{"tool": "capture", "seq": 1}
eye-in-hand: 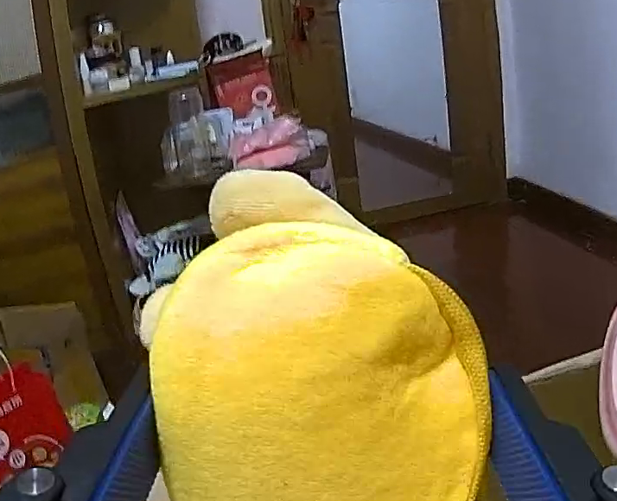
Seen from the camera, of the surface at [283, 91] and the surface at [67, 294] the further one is the surface at [283, 91].
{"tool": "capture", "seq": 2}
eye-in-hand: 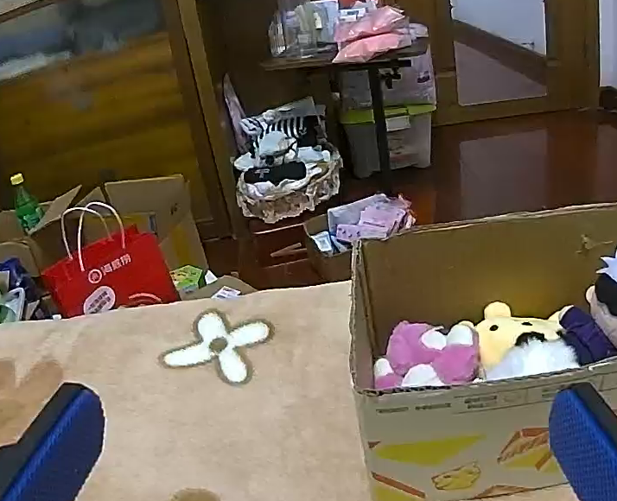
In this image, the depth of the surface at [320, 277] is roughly 1.24 meters.
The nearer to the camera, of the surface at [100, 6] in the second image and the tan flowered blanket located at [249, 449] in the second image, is the tan flowered blanket located at [249, 449] in the second image.
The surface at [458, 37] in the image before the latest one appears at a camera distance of 1.86 meters.
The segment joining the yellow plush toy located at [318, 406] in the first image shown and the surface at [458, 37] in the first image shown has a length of 2.03 meters.
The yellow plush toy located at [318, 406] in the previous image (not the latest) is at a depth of 0.10 meters.
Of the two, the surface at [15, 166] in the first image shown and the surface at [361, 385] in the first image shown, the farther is the surface at [15, 166] in the first image shown.
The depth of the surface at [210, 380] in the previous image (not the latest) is 0.10 meters.
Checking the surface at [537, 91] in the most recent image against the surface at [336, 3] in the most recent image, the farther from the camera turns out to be the surface at [537, 91] in the most recent image.
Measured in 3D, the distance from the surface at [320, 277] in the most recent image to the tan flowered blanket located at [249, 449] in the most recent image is 0.89 meters.
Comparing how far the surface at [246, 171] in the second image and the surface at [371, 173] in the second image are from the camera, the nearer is the surface at [246, 171] in the second image.
